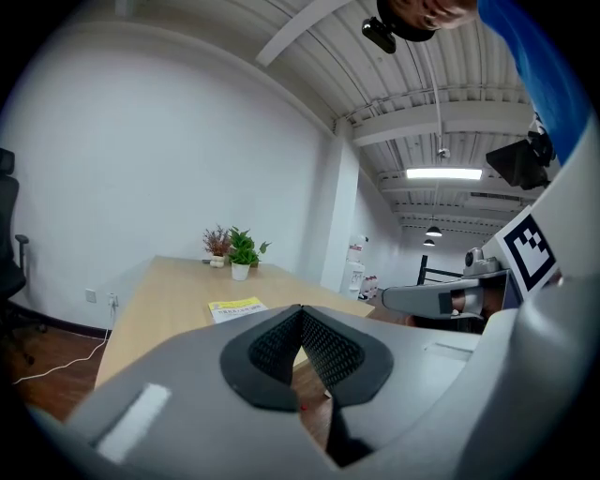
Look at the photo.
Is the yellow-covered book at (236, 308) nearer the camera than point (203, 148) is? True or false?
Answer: True.
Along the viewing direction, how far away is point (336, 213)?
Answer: Approximately 167.8cm.
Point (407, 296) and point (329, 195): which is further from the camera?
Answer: Point (329, 195).
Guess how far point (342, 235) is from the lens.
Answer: Approximately 182.2cm.
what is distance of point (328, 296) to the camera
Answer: Approximately 75.7cm.
